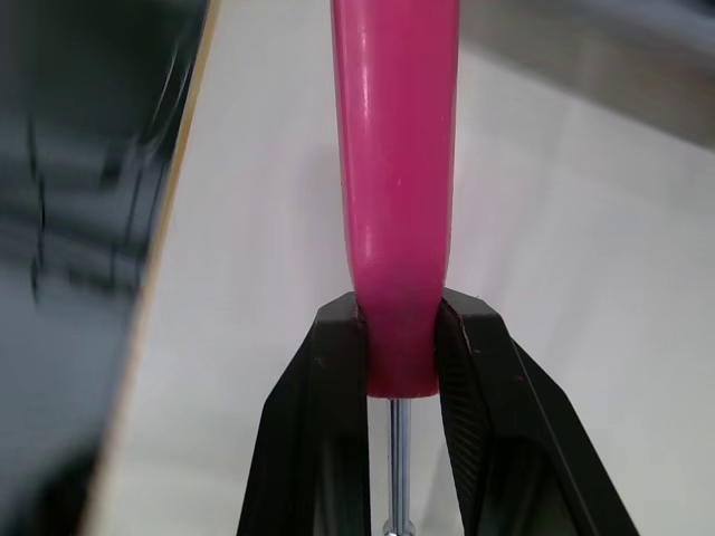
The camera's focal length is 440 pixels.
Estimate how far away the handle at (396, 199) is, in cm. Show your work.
Physical size: about 2.0 cm
Opposite edges: (344, 199), (451, 199)
Apparent size = 451 - 344 = 107 px
Distance = focal length * physical size / apparent size = 440 * 2.0 / 107 = 8.2 cm
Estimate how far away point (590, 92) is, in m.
0.12
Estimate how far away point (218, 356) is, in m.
0.13
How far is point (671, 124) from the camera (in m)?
0.12
